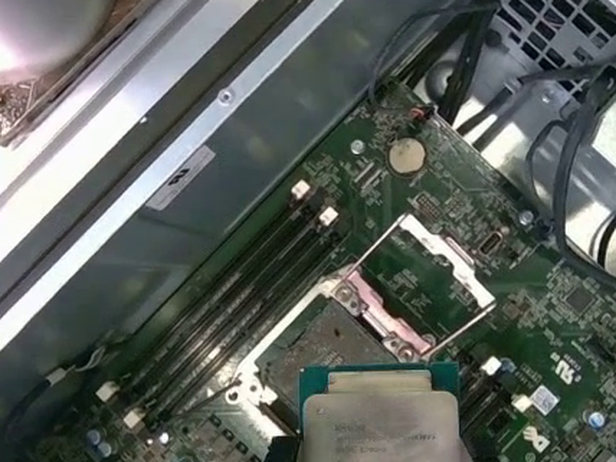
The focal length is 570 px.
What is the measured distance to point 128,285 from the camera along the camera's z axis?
268 mm

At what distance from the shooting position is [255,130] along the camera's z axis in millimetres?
222

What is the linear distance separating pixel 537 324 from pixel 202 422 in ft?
0.622

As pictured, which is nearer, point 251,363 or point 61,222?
point 61,222

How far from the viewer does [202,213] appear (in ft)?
0.859

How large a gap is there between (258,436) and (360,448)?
171 mm

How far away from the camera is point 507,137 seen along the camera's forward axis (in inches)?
12.79

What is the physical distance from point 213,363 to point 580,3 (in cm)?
25.5

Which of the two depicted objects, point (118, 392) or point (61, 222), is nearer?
point (61, 222)

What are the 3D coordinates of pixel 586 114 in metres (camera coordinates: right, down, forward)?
(0.120, -0.050, 0.239)

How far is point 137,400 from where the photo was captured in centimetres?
30.6

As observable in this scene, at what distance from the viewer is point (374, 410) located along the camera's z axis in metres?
0.153

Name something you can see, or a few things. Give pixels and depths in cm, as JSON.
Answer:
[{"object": "cpu cover", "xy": [432, 266], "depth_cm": 30.9}]

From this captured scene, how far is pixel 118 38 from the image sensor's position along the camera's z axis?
0.359m

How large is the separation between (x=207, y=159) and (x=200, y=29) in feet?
0.558

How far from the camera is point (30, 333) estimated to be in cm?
22.2

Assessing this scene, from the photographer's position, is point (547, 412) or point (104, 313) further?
point (547, 412)

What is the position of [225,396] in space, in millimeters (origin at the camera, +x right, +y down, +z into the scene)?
(-45, 90, 312)
